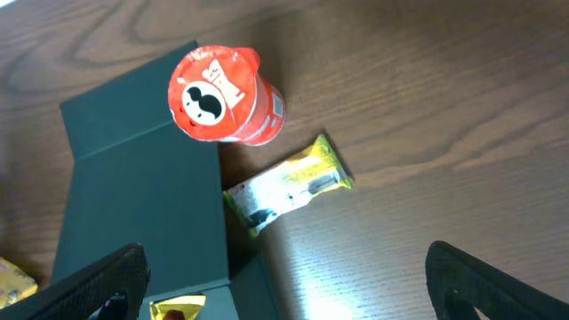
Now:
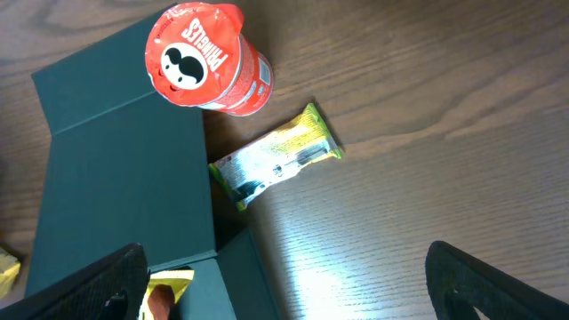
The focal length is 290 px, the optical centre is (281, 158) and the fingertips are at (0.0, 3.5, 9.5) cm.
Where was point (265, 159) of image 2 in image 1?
[277, 188]
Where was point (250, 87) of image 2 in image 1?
[264, 121]
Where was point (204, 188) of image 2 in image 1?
[219, 216]
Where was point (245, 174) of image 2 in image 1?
[258, 202]
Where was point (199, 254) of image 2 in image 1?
[212, 282]
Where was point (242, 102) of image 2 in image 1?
[256, 134]
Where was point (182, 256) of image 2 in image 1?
[196, 283]
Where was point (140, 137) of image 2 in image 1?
[159, 165]
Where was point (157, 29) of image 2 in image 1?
[180, 70]
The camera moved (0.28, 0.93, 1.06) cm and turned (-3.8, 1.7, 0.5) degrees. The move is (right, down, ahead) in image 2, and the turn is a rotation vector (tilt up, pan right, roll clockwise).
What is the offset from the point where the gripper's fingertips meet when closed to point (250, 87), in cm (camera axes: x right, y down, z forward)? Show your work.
Same point in image 1: (264, 121)
Lens distortion: small
With the camera's turn undone = (264, 121) rotated by (3.8, -1.7, -0.5) degrees = (255, 101)
Parallax in y = 101 - 87 = 14 px
Pixels from centre = 101 - 158 = -57 px
Depth = (focal length * move down - pixels from centre * move ahead) / parallax = (290 * 0.93 - (-57) * 1.06) / 14 = (269.7 - (-60.42)) / 14 = 330.12 / 14 = 23.6 cm
Right of the camera = (x - centre x) * depth / focal length = (250 - 281) * 23.6 / 290 = -2.5 cm
Down from the camera = (y - centre y) * depth / focal length = (87 - 158) * 23.6 / 290 = -5.8 cm
Offset = (right, down, depth) - fingertips = (-2.5, -5.8, 23.6) - (0.0, 3.5, 9.5) = (-2.5, -9.3, 14.1) cm
If I closed now, would that point be between the fingertips? no
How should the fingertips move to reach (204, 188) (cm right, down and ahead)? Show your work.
Same point in image 1: (219, 216)
Lens distortion: small
With the camera's turn undone = (219, 216) rotated by (3.8, -1.7, -0.5) degrees = (211, 197)
Parallax in y = 197 - 188 = 9 px, too small to triangulate
Estimated depth: about 24.4 cm
Right of the camera = (x - centre x) * depth / focal length = (204 - 281) * 24.4 / 290 = -6.5 cm
Down from the camera = (y - centre y) * depth / focal length = (188 - 158) * 24.4 / 290 = 2.5 cm
Offset = (right, down, depth) - fingertips = (-6.5, 2.5, 24.4) - (0.0, 3.5, 9.5) = (-6.5, -1.0, 14.9) cm
If I closed now, would that point be between the fingertips? no
